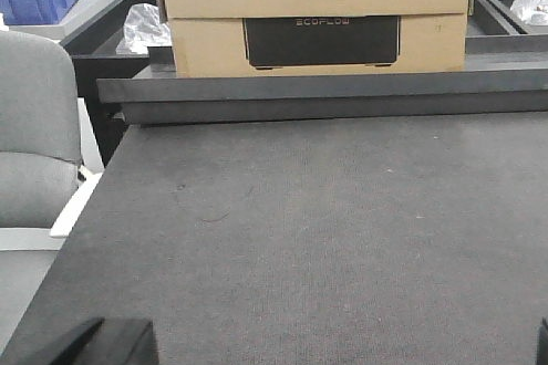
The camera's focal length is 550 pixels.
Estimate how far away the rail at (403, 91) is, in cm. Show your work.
True size ≈ 7.0 cm
Opposite edges: (403, 74), (404, 115)
Size in pixels = √((404 − 403)² + (115 − 74)²) = 41 px
Depth = focal length × true size / size in pixels = 550 × 7.0 / 41 = 93.9 cm
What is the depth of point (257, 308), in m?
0.553
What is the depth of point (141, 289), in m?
0.582
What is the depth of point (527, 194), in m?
0.723
